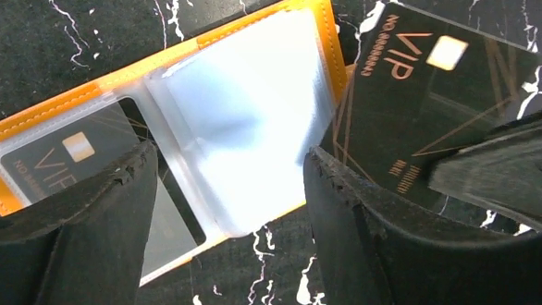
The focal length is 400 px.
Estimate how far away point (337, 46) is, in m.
0.179
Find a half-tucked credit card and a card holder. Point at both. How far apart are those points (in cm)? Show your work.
Half-tucked credit card: at (434, 90), depth ≈ 14.5 cm
Card holder: at (229, 97), depth ≈ 16.7 cm
Offset across the image ≈ 7.5 cm
Depth offset = 16.7 − 14.5 = 2.2 cm
Total distance = √(offset across the image² + depth offset²) = √(7.5² + 2.2²) = 7.8 cm
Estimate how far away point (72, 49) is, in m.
0.150
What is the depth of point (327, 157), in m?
0.125
